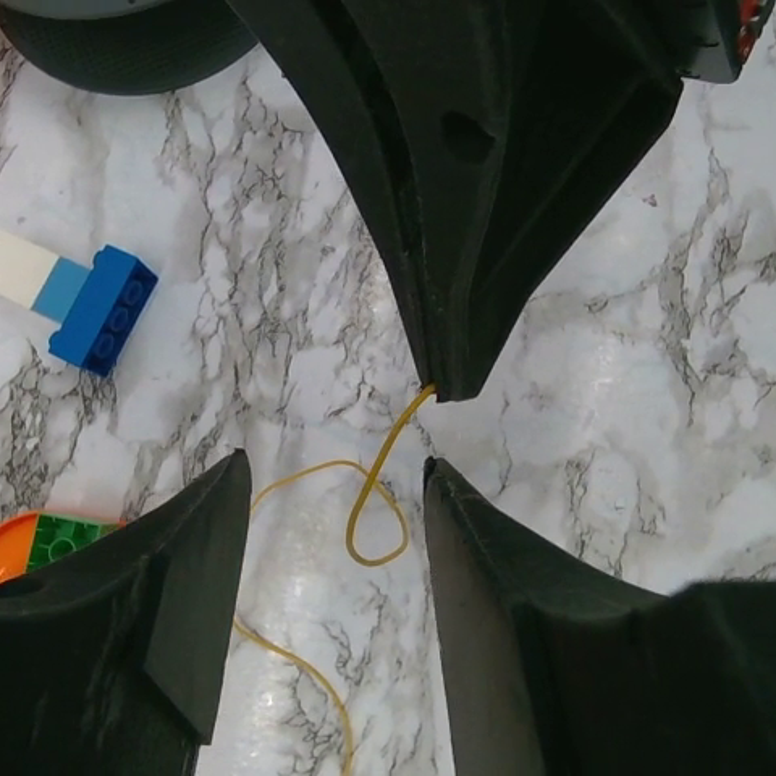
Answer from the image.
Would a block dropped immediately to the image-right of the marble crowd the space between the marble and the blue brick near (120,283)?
No
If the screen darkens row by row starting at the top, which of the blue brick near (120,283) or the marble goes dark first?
The blue brick
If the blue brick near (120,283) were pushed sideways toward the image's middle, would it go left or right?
Right
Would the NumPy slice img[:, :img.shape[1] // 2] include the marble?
No
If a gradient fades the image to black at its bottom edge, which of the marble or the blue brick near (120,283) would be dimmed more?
The marble
